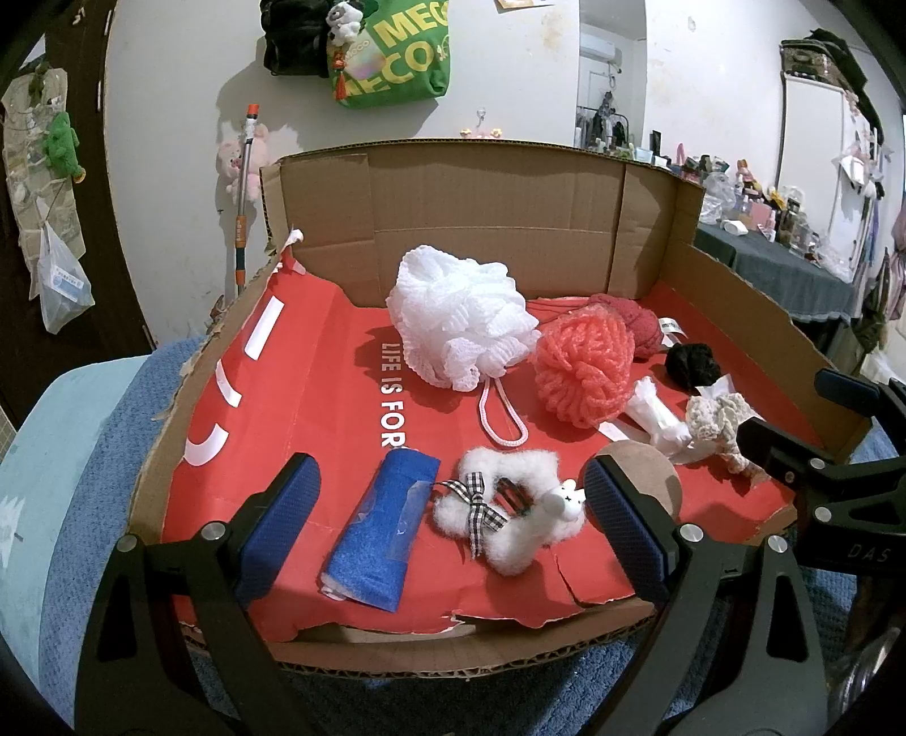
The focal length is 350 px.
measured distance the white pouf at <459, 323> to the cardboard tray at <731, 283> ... 23.4 cm.
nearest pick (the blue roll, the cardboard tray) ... The blue roll.
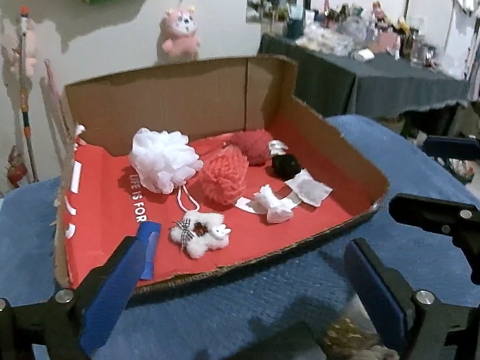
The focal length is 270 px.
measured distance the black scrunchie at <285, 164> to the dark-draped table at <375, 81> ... 69.4 cm.
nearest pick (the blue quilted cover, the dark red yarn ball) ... The blue quilted cover.
